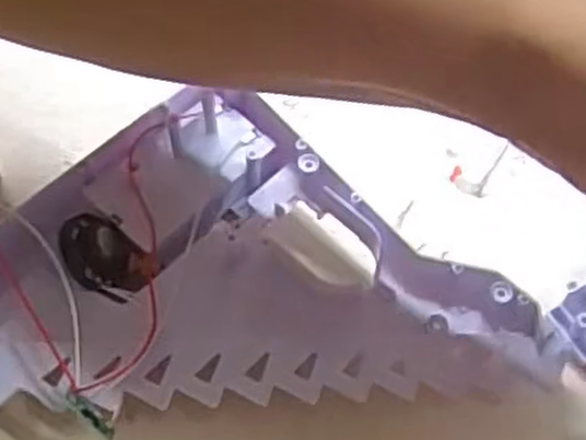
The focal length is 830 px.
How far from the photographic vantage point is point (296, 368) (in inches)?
10.20

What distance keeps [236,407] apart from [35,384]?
0.060 m

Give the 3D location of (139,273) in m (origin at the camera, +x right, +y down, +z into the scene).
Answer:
(-0.049, 0.017, 0.272)

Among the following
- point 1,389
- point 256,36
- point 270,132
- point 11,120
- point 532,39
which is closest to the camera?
point 532,39

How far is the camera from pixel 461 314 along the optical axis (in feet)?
0.879

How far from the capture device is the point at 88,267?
0.271 meters

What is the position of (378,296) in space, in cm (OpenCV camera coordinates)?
(2.8, 2.5, 27.1)

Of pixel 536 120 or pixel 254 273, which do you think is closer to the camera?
pixel 536 120

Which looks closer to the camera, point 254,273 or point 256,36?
point 256,36

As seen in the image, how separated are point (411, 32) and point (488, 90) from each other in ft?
0.071

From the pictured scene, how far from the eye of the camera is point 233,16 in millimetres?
207

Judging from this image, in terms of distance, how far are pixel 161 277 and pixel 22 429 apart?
61 millimetres

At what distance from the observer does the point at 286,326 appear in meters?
0.267

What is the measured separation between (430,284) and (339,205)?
4.0cm

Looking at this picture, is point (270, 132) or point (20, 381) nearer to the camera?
point (20, 381)

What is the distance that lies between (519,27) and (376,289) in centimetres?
11.7

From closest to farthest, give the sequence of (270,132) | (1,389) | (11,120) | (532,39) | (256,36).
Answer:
1. (532,39)
2. (256,36)
3. (1,389)
4. (270,132)
5. (11,120)

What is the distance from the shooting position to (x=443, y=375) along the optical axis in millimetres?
258

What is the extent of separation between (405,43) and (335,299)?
107 mm

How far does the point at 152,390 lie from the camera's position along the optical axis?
25.5 cm

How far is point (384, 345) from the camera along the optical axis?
10.35 inches

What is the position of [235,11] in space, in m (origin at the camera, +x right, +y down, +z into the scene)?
(-0.014, -0.051, 0.205)

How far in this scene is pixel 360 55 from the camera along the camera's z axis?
0.198 meters
